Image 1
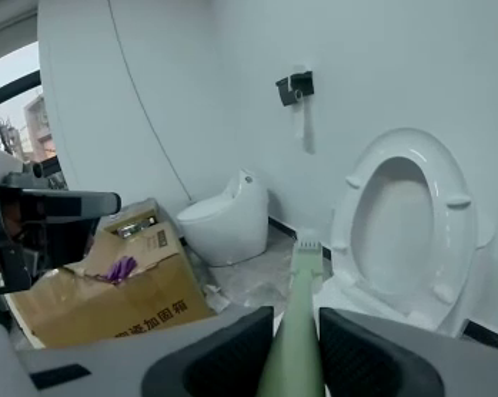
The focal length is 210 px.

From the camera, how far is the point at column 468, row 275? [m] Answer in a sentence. The distance from the camera to the point at column 468, row 275 is 0.26 metres.
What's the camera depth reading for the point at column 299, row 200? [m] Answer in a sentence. The camera depth at the point at column 299, row 200 is 1.41 metres.
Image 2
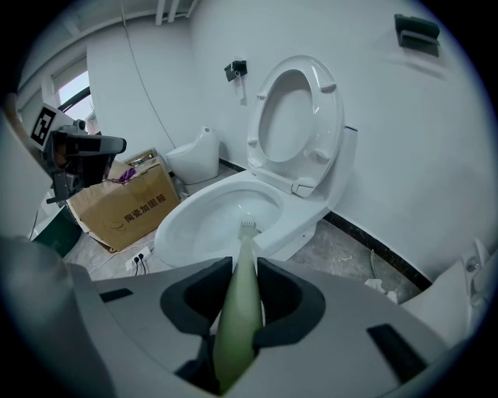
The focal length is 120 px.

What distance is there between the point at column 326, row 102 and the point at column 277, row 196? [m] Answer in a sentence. The point at column 326, row 102 and the point at column 277, row 196 are 0.31 metres apart.
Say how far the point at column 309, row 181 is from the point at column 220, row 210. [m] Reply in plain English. Straight-line distance, the point at column 309, row 181 to the point at column 220, row 210: 0.36 metres.
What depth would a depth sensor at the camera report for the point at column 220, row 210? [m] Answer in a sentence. From the lens, the point at column 220, row 210 is about 0.50 metres away.
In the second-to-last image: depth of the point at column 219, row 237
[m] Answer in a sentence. The distance from the camera to the point at column 219, row 237 comes out to 1.47 metres.
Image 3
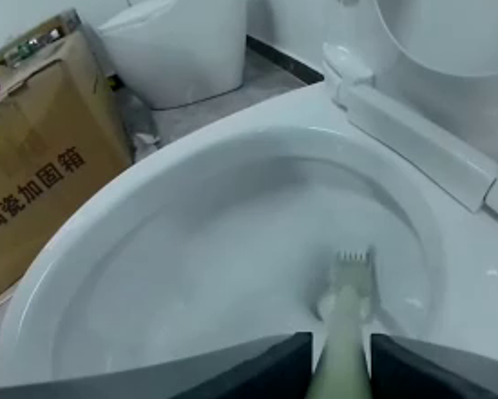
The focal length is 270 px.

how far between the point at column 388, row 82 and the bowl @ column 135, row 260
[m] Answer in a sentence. The estimated distance from the bowl @ column 135, row 260 to the point at column 388, row 82 is 0.33 metres.
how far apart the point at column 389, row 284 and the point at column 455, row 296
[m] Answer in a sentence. The distance separating the point at column 389, row 284 and the point at column 455, row 296 is roughly 0.17 metres.
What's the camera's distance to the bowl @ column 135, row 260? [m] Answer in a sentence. The bowl @ column 135, row 260 lies at roughly 0.31 metres from the camera.
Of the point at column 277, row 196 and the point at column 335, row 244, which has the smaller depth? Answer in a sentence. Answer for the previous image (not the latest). The nearer to the camera, of the point at column 277, row 196 and the point at column 335, row 244, is the point at column 277, row 196.
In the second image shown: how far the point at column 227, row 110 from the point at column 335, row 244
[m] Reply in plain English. Straight-line distance, the point at column 227, row 110 to the point at column 335, row 244: 1.54 metres.
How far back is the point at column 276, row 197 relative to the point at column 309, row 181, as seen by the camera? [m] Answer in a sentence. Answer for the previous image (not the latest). Subtracting the depth of the point at column 309, row 181 from that of the point at column 276, row 197 gives 0.09 metres.
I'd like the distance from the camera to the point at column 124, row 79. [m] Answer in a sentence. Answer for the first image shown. The point at column 124, row 79 is at a depth of 1.64 metres.
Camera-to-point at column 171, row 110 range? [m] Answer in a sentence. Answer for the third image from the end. Seen from the camera, the point at column 171, row 110 lies at a depth of 1.83 metres.
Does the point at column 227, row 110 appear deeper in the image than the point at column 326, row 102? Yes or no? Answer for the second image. yes
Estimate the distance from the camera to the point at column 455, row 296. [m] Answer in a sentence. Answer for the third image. The distance from the camera to the point at column 455, row 296 comes out to 0.14 metres.
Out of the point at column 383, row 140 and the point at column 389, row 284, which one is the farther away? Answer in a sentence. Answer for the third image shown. Seen from the camera, of the point at column 383, row 140 and the point at column 389, row 284 the further one is the point at column 389, row 284.
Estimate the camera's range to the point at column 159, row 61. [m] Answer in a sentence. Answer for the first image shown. The camera sees the point at column 159, row 61 at a depth of 1.71 metres.
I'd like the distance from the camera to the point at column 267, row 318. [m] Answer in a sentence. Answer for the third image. Seen from the camera, the point at column 267, row 318 lies at a depth of 0.38 metres.
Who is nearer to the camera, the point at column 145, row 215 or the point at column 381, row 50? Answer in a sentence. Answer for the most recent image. Between the point at column 381, row 50 and the point at column 145, row 215, the nearer to the camera turns out to be the point at column 381, row 50.
